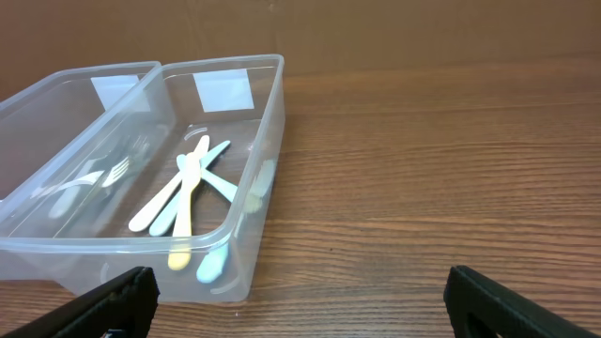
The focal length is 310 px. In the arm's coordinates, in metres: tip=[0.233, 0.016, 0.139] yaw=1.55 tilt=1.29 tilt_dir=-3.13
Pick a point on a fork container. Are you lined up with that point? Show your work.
Fork container: at (38, 202)
Spot straight below the gripper: below the picture
Gap right in the picture: about -0.213 m
Gap up in the picture: about 0.112 m
Picture right, in the arm's axes = (cos(yaw), sin(yaw)) = (cos(1.55), sin(1.55)) = (0.021, 1.000)
Picture up, in the arm's axes = (-sin(yaw), cos(yaw)) = (-1.000, 0.021)
Move = gap right * picture right + gap up * picture up = -0.213 * (0.021, 1.000) + 0.112 * (-1.000, 0.021) = (-0.116, -0.211) m
New position = tip + move = (0.233, 0.016) + (-0.116, -0.211) = (0.117, -0.195) m
Length of the move = sqrt((-0.116)^2 + (-0.211)^2) = 0.241 m
Lined up (within 0.02 m)? 0.241 >= 0.02, so no
